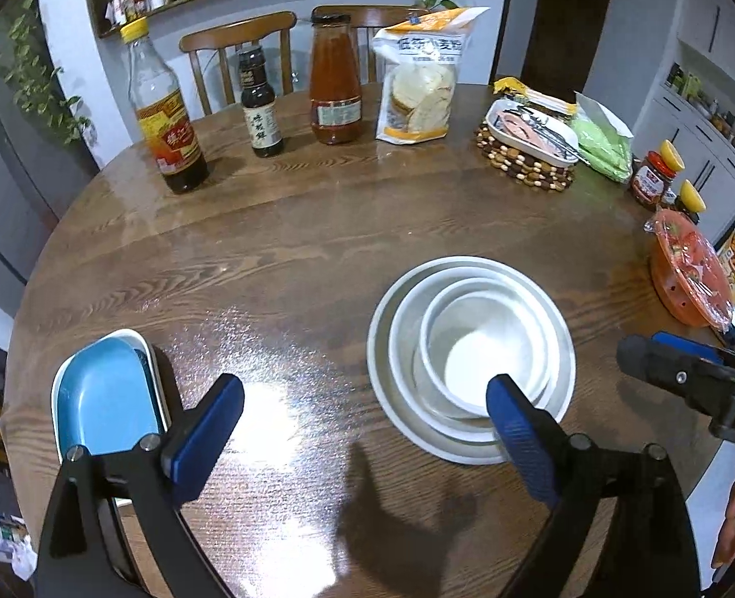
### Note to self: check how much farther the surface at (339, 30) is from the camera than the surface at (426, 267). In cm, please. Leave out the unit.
4.7

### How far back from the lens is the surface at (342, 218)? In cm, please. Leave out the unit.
31.4

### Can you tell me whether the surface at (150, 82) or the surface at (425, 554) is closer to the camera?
surface at (425, 554)

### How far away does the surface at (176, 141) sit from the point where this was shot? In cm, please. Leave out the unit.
28.2

